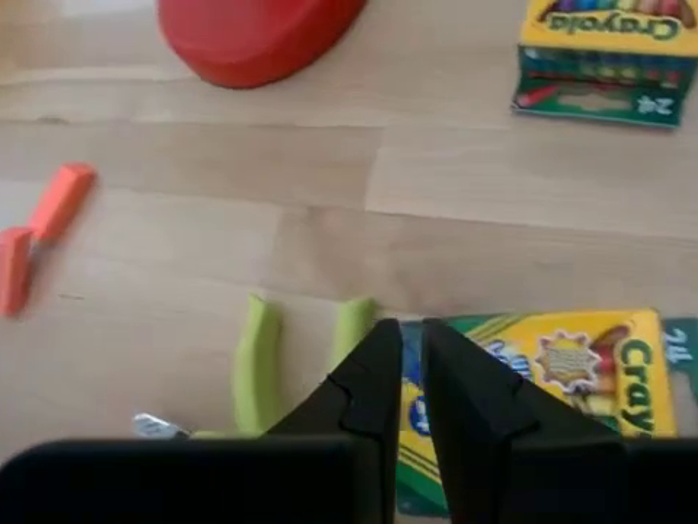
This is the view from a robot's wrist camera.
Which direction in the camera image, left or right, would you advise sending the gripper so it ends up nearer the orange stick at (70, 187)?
left
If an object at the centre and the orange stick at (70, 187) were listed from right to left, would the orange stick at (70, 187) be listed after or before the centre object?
after
